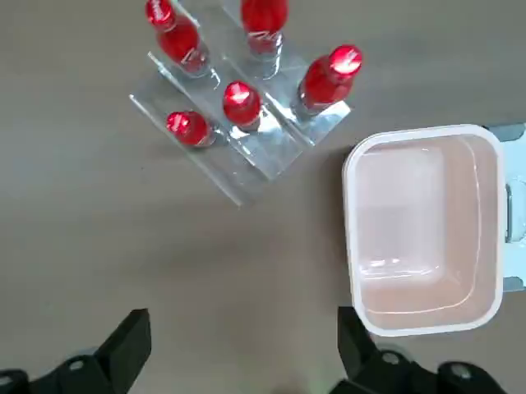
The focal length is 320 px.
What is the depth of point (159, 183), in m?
0.626
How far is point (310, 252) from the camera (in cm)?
64.6
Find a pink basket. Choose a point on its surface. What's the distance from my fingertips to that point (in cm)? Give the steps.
Where the fingertips would meet: pixel (246, 309), depth ~ 15.6 cm
Pink basket: pixel (422, 235), depth ~ 63.6 cm
Forward = object depth - fingertip depth = 63.6 - 15.6 = 48.0 cm
Right of the fingertips ~ 32.7 cm
Down from the fingertips ~ 1.9 cm
Distance = sqrt(forward**2 + right**2 + down**2) = sqrt(48.0**2 + 32.7**2 + 1.9**2) = 58.1 cm
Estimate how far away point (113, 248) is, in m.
0.649
